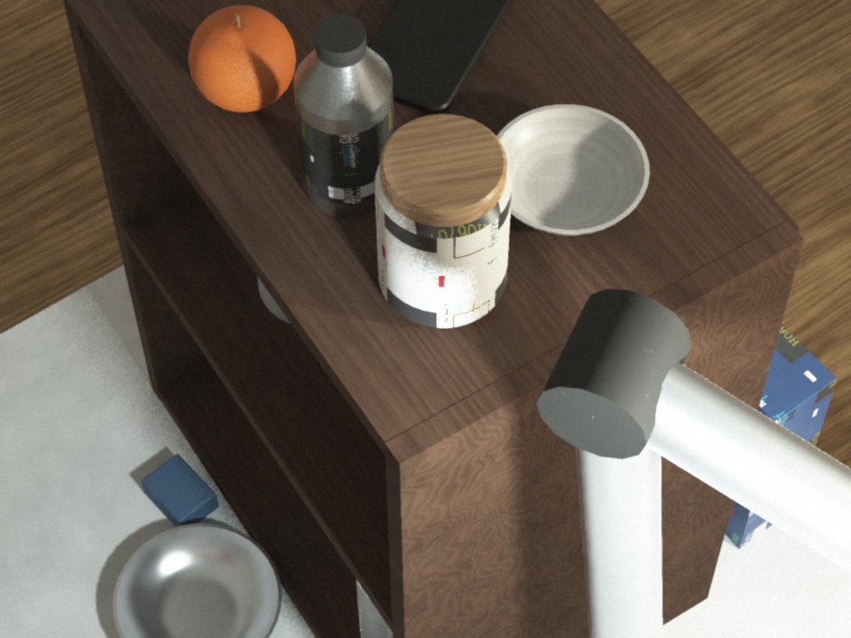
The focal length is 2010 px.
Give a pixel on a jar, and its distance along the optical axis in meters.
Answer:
(442,220), 1.131 meters

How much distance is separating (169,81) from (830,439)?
137.7cm

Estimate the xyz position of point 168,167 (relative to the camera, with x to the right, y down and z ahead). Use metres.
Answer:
(-0.200, -0.118, 1.563)

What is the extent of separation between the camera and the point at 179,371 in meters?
1.79

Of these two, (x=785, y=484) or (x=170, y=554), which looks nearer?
(x=785, y=484)

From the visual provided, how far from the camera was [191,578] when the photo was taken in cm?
171.1

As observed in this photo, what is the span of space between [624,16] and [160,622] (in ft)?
4.79

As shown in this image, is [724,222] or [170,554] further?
[170,554]

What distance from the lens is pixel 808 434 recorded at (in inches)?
63.88

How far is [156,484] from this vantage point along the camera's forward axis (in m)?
1.74

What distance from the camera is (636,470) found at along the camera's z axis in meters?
1.08

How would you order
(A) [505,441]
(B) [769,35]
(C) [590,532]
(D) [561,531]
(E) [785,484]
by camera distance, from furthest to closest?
(B) [769,35] → (D) [561,531] → (A) [505,441] → (C) [590,532] → (E) [785,484]

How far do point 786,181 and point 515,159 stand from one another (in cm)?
149.3

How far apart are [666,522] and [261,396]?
31.7 centimetres

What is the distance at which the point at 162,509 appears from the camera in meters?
1.74

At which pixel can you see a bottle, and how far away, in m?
(342, 118), 1.188 m

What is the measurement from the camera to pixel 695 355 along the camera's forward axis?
1.30 meters

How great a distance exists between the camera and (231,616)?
1.69 meters

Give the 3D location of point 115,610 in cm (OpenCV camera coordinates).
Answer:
(-25.7, 24.2, 166.5)
